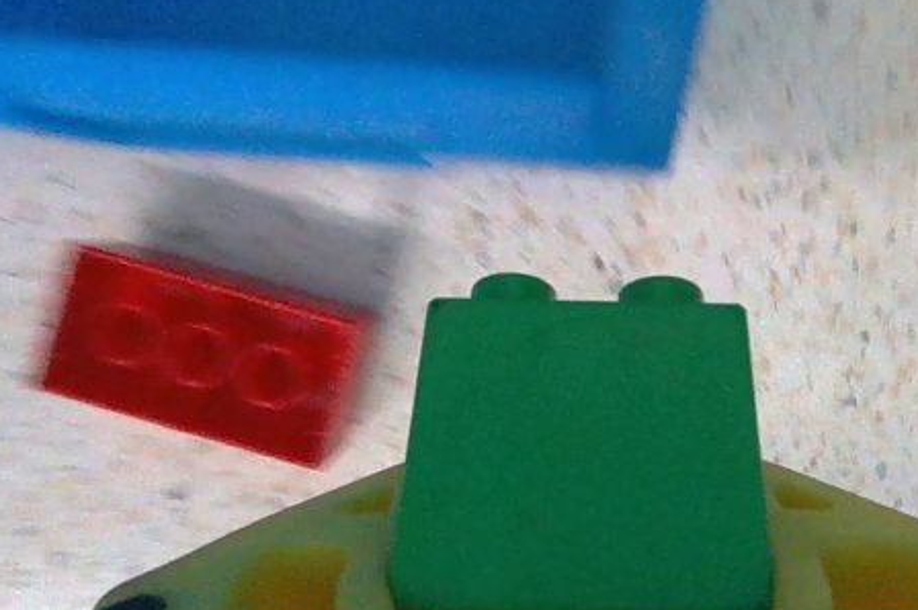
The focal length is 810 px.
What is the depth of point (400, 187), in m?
0.188
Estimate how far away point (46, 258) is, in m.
0.188
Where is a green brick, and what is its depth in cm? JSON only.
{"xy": [582, 457], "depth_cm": 7.0}
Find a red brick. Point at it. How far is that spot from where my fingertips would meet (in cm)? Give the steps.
Where the fingertips would meet: pixel (584, 508), depth ≈ 9.3 cm
Red brick: pixel (201, 349), depth ≈ 16.6 cm
Ahead = object depth - fingertip depth = 16.6 - 9.3 = 7.3 cm
Right of the fingertips ≈ -7.8 cm
Down from the fingertips ≈ -0.6 cm
Total distance = sqrt(ahead^2 + right^2 + down^2) = sqrt(7.3^2 + (-7.8)^2 + (-0.6)^2) = 10.7 cm
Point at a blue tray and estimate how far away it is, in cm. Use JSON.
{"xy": [324, 101], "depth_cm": 13.1}
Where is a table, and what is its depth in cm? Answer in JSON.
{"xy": [878, 306], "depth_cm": 18.6}
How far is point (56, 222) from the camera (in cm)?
18.9
